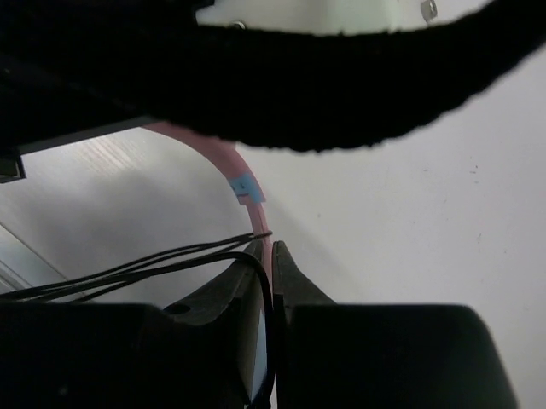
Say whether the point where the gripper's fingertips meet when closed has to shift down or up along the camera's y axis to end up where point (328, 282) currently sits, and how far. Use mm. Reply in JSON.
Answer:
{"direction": "down", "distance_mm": 63}

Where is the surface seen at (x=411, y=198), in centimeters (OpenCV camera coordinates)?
(15.4, -0.5, 39.4)

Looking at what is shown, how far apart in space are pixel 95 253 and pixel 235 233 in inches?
4.67

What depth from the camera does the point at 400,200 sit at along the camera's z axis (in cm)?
38.7

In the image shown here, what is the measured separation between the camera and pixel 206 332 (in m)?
0.04

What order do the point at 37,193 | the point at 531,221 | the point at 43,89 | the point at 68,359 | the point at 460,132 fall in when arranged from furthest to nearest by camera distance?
the point at 531,221, the point at 460,132, the point at 37,193, the point at 43,89, the point at 68,359

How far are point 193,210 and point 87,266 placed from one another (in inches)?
3.76

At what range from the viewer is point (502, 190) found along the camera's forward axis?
45.2 cm

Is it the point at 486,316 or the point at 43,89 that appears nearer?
the point at 43,89

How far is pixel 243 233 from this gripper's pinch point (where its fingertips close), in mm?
171

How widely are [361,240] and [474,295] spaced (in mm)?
178

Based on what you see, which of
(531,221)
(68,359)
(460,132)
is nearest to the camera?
(68,359)

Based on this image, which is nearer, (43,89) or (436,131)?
(43,89)

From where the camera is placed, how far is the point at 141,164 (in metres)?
0.29

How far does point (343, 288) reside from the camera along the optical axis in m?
0.35

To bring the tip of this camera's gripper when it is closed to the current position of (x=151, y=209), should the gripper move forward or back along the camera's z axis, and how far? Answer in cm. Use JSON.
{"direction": "forward", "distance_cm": 14.2}

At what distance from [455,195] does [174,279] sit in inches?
13.62

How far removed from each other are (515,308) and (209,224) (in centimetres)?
41.3

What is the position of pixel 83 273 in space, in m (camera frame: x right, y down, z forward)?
(-0.159, 0.057, 0.267)

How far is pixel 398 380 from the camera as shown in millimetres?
29

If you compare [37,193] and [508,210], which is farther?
[508,210]

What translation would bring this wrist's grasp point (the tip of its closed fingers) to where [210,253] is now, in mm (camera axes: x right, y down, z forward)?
(-58, 28, 155)

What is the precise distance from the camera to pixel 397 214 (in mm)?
384

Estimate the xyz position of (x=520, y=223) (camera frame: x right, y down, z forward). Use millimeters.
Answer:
(332, 30, 458)

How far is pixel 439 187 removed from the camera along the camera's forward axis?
411 mm

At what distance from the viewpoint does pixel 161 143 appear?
300mm

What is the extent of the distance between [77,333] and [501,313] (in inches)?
20.19
